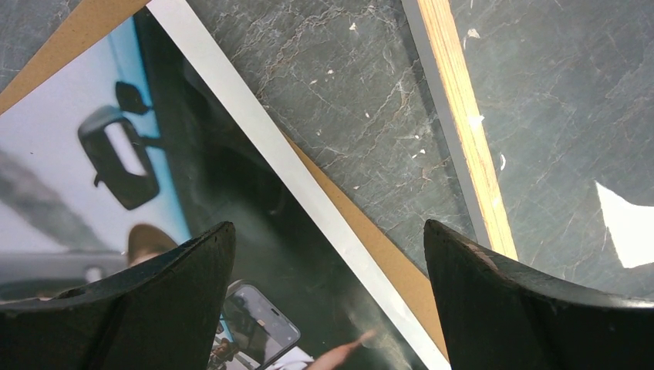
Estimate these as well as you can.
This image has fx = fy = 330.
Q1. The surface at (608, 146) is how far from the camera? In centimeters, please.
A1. 22.7 cm

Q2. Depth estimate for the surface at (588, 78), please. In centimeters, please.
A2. 20.8 cm

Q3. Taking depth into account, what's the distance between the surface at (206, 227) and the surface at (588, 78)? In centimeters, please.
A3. 25.5 cm

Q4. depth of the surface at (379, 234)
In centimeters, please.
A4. 22.3 cm

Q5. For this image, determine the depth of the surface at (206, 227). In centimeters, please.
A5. 20.2 cm

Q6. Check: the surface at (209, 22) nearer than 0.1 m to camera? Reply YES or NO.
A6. NO

